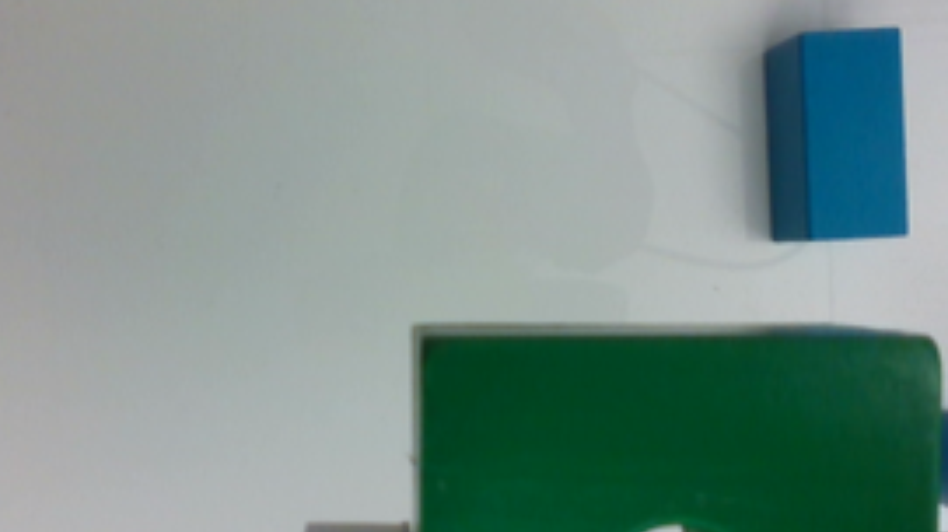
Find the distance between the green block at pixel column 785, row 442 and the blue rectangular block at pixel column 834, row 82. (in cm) The distance from the green block at pixel column 785, row 442 to the blue rectangular block at pixel column 834, row 82 is 22.1 centimetres.
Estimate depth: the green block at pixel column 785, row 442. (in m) The distance between the lens and the green block at pixel column 785, row 442 is 0.117 metres.
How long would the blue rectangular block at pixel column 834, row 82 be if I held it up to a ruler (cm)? Along its longest axis, the blue rectangular block at pixel column 834, row 82 measures 5.8 centimetres.
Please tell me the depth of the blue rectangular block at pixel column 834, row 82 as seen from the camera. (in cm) The blue rectangular block at pixel column 834, row 82 has a depth from the camera of 30.8 centimetres.
